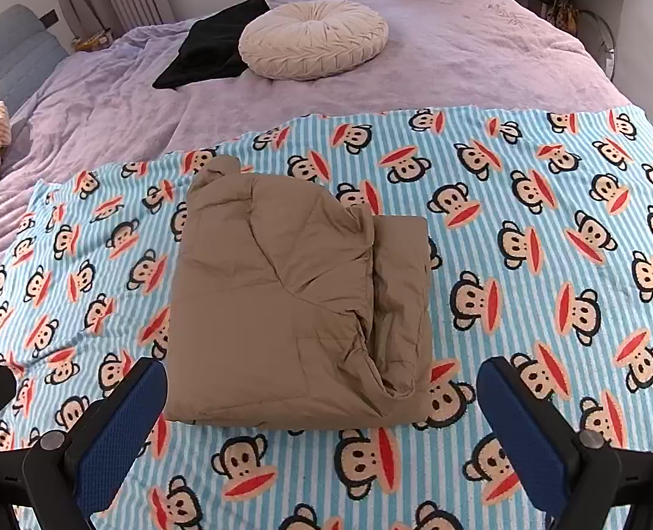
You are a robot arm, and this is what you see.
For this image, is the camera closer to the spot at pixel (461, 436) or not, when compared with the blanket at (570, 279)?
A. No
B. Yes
B
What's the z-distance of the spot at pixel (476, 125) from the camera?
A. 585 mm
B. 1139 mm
A
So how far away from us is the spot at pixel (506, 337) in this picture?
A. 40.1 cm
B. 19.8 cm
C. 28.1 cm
A
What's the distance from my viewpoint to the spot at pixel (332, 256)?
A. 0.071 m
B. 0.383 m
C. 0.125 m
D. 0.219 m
B
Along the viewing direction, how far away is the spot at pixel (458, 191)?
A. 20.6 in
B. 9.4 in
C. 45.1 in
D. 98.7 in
A
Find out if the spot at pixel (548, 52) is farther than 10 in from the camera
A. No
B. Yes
B
